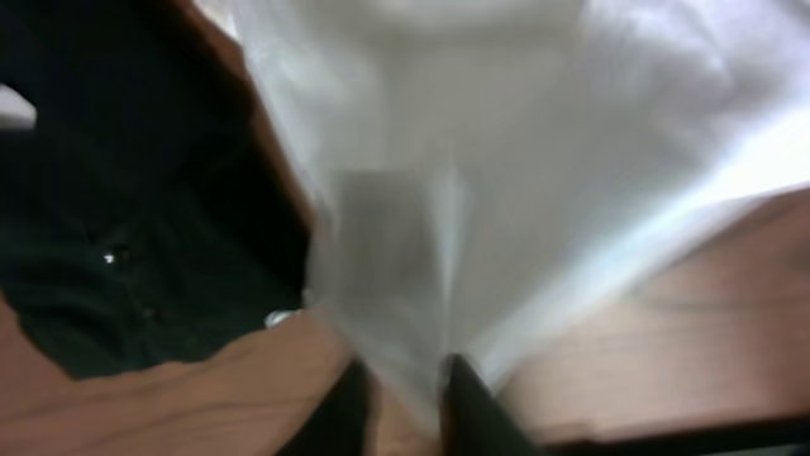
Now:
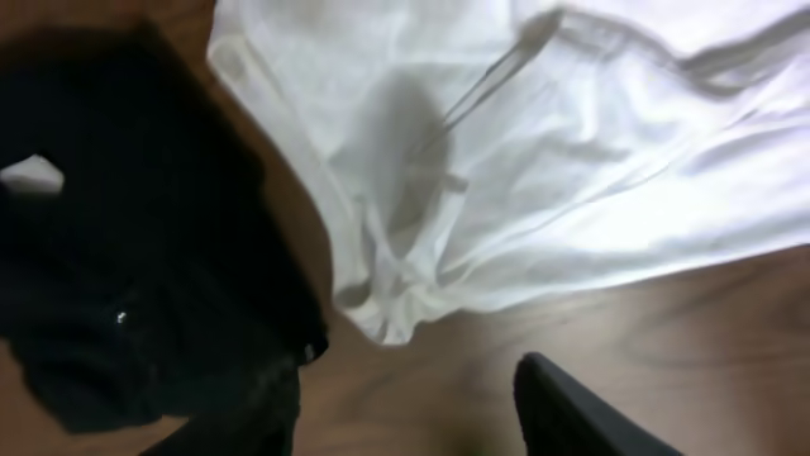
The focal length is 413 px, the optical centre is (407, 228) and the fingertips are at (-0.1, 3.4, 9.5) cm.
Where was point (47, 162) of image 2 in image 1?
[17, 95]
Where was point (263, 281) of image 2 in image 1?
[252, 218]
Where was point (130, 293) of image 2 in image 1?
[117, 232]
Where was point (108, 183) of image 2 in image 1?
[83, 115]
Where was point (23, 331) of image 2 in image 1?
[12, 275]
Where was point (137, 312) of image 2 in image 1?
[126, 252]
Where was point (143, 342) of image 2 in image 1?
[136, 285]
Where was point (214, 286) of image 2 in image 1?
[203, 224]
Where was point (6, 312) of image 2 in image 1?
out of view
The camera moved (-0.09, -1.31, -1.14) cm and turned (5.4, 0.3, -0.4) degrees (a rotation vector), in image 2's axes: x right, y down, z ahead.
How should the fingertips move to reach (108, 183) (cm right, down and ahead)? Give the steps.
Same point in image 1: (83, 115)
Lens distortion: small
With the camera's turn undone = (83, 115) rotated by (-5.4, -0.3, 0.4) degrees = (87, 153)
Disparity in y = 153 − 183 = -30 px
Pixels from centre = 153 − 228 = -75 px
Depth = (focal length × move down − pixels from centre × move ahead) / disparity = (413 × (-1.31) − (-75) × (-1.14)) / (-30) = (-541.03 − 85.5) / (-30) = -626.53 / (-30) = 20.9 cm
Right of the camera ≈ -15.4 cm
Down from the camera ≈ -2.3 cm
From the fingertips = (right, down, depth) − fingertips = (-15.4, -2.3, 20.9) − (-0.1, 3.4, 9.5) = (-15.3, -5.7, 11.4) cm
Between the fingers? no
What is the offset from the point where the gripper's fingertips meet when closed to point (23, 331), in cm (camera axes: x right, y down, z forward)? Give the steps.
Same point in image 1: (12, 275)
Lens distortion: small
With the camera's turn undone = (12, 275) rotated by (-5.4, -0.3, 0.4) degrees = (1, 312)
Disparity in x = 1 − 23 = -22 px
Pixels from centre = 1 − 407 = -406 px
Depth = (focal length × move right − pixels from centre × move ahead) / disparity = (413 × (-0.09) − (-406) × (-1.14)) / (-22) = (-37.17 − 462.84) / (-22) = -500.01 / (-22) = 22.7 cm
Right of the camera ≈ -21.4 cm
Down from the camera ≈ 5.7 cm
From the fingertips = (right, down, depth) − fingertips = (-21.4, 5.7, 22.7) − (-0.1, 3.4, 9.5) = (-21.3, 2.3, 13.2) cm
Between the fingers? no
